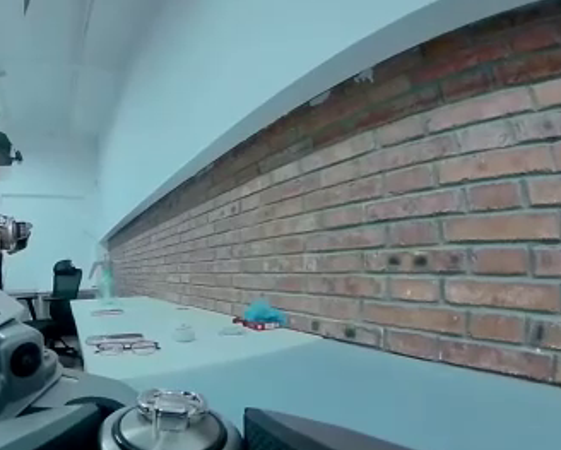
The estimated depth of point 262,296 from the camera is 34.0 in.
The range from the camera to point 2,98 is 71.3 in.
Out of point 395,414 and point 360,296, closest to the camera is point 395,414.
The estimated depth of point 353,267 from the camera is 25.9 in.
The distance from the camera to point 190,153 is 41.0 in.
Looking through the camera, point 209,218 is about 45.1 in away.
